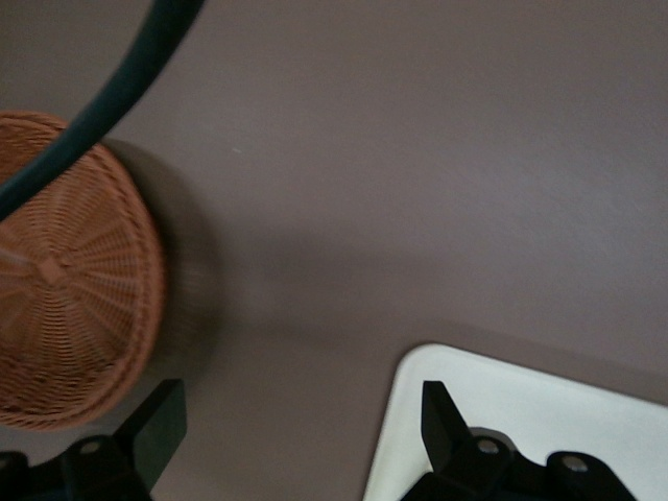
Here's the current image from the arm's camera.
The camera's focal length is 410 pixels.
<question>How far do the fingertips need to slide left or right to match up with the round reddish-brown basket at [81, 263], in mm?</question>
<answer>left 236 mm</answer>
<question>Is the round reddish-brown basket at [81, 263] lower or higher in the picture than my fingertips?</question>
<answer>higher</answer>
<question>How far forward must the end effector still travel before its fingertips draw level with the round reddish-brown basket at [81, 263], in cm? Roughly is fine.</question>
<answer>24 cm</answer>
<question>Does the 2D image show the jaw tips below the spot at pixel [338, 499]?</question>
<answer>no</answer>
